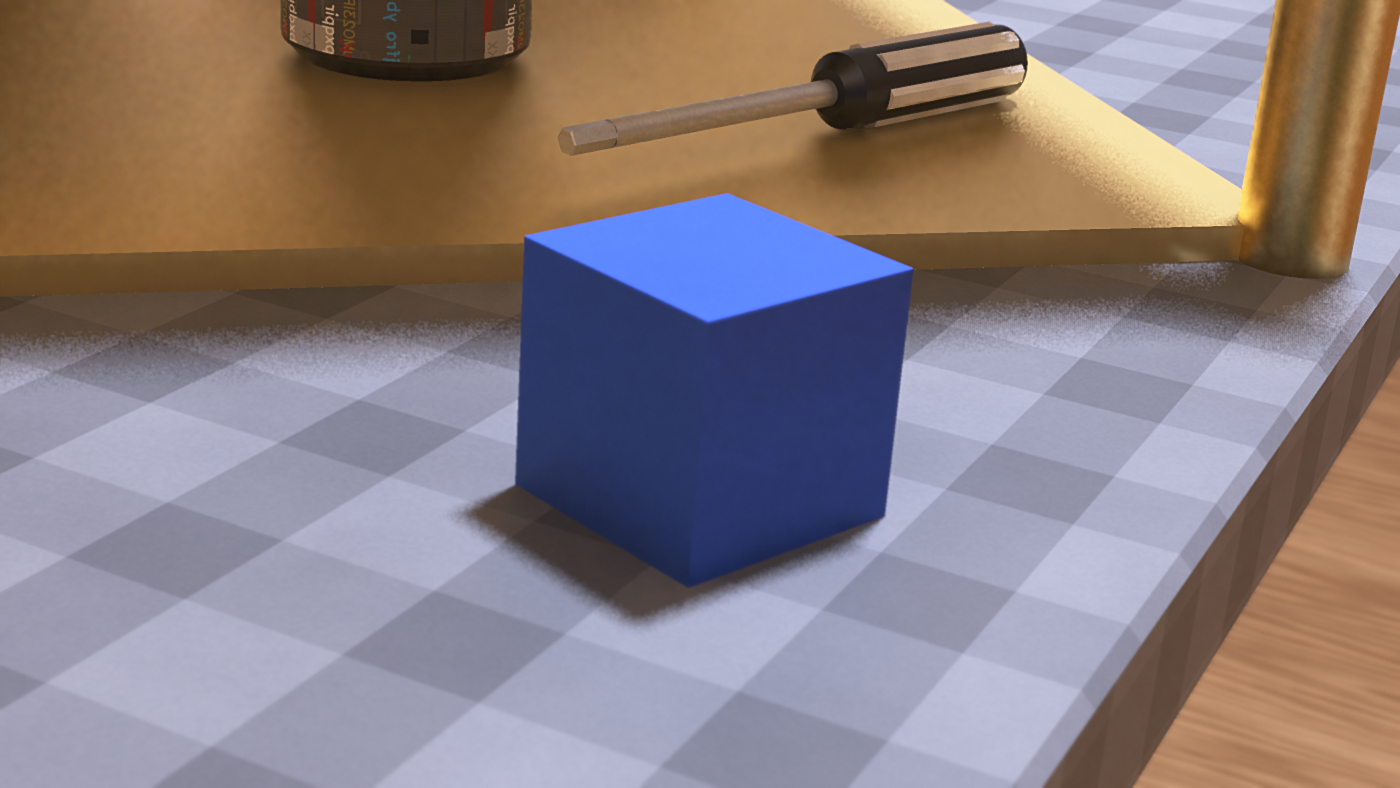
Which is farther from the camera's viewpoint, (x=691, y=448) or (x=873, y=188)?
(x=873, y=188)

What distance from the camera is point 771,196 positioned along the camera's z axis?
380 mm

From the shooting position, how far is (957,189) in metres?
0.392

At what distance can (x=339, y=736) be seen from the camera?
0.725ft

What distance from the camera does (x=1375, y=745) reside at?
60.02 inches

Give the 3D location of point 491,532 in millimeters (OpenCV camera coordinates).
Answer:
(-26, 17, 266)

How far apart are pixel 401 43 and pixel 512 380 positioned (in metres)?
0.139

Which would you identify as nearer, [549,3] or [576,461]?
[576,461]

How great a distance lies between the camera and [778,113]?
40.6cm

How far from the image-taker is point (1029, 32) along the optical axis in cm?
54.5

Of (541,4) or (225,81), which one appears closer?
(225,81)

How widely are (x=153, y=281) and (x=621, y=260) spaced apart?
0.106 metres

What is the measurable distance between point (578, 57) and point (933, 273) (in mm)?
128

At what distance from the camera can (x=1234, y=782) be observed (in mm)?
1467

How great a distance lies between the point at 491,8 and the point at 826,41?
93mm

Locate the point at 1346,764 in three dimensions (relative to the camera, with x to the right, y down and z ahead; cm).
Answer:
(45.9, 26.3, 149.8)

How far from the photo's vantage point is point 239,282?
13.28 inches
